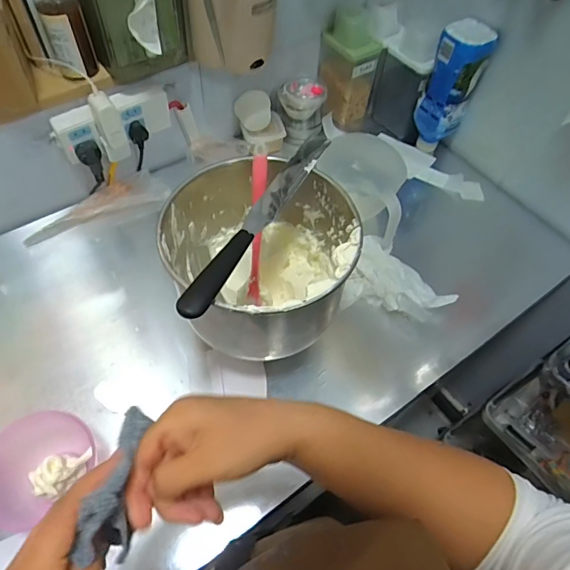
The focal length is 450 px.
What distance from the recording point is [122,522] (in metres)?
0.29

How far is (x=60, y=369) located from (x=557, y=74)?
0.90 m

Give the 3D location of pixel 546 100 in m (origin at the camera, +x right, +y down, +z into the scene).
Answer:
(0.454, -0.320, 0.778)

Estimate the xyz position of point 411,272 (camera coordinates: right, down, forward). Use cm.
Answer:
(21.1, -2.0, 74.7)

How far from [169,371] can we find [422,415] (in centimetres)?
108.2

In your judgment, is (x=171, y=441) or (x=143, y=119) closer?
(x=171, y=441)

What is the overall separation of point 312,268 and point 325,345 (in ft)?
2.85

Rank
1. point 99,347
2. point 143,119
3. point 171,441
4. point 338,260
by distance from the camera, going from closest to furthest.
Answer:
point 171,441, point 338,260, point 99,347, point 143,119

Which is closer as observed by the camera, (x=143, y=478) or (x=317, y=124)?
(x=143, y=478)

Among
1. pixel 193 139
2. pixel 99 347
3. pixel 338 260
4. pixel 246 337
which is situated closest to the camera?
pixel 338 260

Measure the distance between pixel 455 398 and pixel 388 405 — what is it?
239 mm

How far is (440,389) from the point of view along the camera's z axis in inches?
54.13

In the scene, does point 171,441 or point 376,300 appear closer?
point 171,441

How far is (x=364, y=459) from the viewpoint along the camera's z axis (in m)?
0.33

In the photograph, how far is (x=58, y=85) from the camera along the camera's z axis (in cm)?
65.3

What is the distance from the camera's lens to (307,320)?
59.9cm

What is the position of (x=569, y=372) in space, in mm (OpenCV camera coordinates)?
(452, 139, 713)

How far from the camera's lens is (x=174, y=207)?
537 mm

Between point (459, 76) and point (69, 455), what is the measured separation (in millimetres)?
853

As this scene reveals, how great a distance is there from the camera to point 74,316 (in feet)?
2.27

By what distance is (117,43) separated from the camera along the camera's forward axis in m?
0.63

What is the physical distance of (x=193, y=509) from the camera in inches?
12.14

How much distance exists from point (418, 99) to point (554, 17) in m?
0.25
